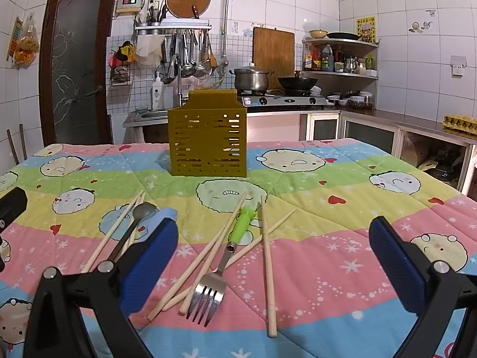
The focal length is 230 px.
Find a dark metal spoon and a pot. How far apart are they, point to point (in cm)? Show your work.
Dark metal spoon: at (136, 225), depth ~ 25.1 cm
Pot: at (252, 79), depth ~ 153.0 cm
Gap in the image plane ~ 57.9 cm
Depth gap = 153.0 - 25.1 = 127.9 cm
Straight-line distance = sqrt(gap in the image plane**2 + depth gap**2) = sqrt(57.9**2 + 127.9**2) = 140.4 cm
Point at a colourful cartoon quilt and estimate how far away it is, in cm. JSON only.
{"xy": [384, 189], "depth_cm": 35.9}
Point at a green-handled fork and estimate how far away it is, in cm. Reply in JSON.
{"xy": [223, 258], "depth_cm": 21.8}
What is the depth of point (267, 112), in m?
1.422
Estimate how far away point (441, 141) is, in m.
1.437
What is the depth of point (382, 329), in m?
0.127
